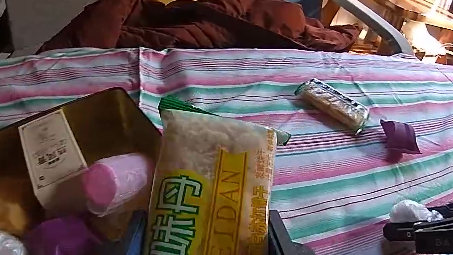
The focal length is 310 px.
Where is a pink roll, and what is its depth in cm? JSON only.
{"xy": [112, 182], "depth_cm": 21.7}
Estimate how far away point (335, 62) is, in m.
0.52
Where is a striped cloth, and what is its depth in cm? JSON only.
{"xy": [337, 187], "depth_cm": 31.0}
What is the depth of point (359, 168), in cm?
33.5
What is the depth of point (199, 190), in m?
0.11
